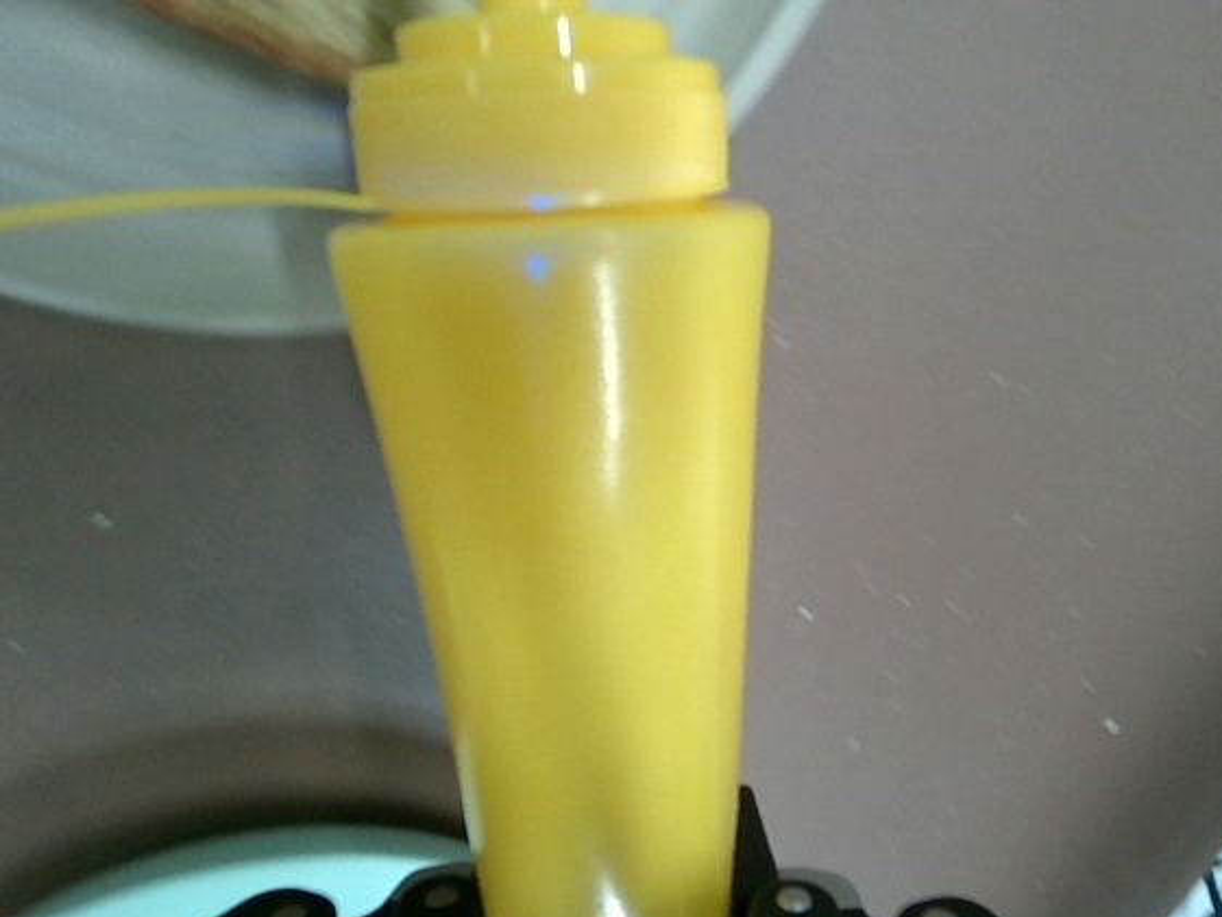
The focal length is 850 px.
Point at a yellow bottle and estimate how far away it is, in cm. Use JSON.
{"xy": [554, 295], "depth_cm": 6.6}
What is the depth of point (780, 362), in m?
0.21
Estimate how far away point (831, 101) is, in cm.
18.0
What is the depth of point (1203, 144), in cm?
21.7
